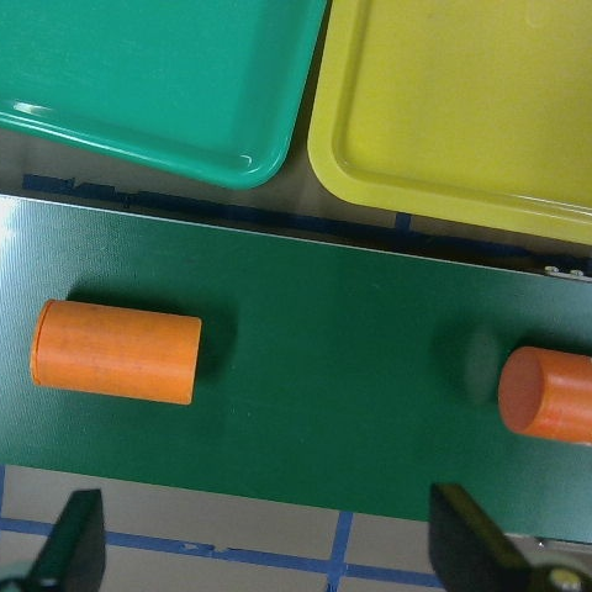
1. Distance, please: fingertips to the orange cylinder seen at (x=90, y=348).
150 millimeters.
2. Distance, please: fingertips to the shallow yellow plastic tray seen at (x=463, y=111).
302 millimeters.
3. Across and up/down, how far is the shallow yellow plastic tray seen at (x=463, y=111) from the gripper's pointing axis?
141 millimeters right, 151 millimeters up.
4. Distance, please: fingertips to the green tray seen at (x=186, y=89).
274 millimeters.
